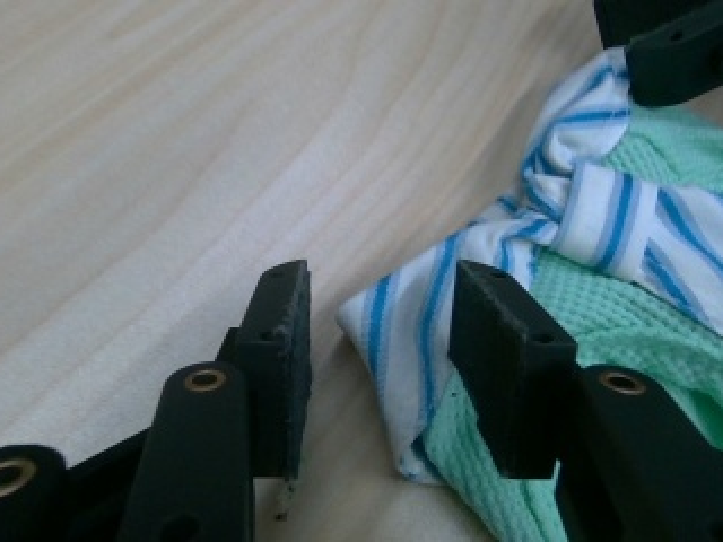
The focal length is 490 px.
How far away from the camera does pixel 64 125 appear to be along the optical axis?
132mm

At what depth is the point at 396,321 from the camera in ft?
0.321

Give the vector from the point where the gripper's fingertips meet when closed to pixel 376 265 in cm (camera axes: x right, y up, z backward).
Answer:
(0.0, 0.9, -2.1)

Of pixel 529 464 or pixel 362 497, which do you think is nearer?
pixel 529 464

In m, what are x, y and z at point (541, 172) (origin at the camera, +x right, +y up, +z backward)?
(0.047, 0.026, -0.131)

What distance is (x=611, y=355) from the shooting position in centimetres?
11.2

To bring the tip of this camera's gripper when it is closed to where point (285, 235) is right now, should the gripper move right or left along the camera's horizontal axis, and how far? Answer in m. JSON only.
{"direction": "left", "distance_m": 0.025}

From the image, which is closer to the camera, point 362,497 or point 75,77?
point 362,497

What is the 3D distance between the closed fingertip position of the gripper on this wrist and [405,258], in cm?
2.7

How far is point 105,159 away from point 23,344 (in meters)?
0.053

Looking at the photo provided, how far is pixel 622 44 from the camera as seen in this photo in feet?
0.534

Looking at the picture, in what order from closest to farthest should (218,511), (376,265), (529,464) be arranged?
(218,511)
(529,464)
(376,265)

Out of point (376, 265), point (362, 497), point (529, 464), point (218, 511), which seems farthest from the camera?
point (376, 265)

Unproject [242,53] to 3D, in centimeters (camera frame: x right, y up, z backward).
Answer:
(-3.8, 7.0, -15.6)

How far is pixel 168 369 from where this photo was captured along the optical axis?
0.112m

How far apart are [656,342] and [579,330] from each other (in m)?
0.017

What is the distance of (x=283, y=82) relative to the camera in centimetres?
15.4

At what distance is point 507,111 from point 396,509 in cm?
12.9

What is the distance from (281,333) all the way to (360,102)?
10.5 cm

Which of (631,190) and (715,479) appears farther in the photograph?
(631,190)

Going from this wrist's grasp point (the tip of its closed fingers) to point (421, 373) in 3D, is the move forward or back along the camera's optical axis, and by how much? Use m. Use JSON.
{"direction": "back", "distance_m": 0.019}

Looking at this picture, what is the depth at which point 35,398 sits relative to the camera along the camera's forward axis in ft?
0.341

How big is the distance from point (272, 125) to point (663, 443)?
126mm

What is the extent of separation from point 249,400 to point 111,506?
0.073 feet

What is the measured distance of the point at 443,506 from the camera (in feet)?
0.372

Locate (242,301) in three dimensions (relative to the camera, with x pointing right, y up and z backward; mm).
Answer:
(-30, -8, -123)

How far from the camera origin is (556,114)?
0.464 ft
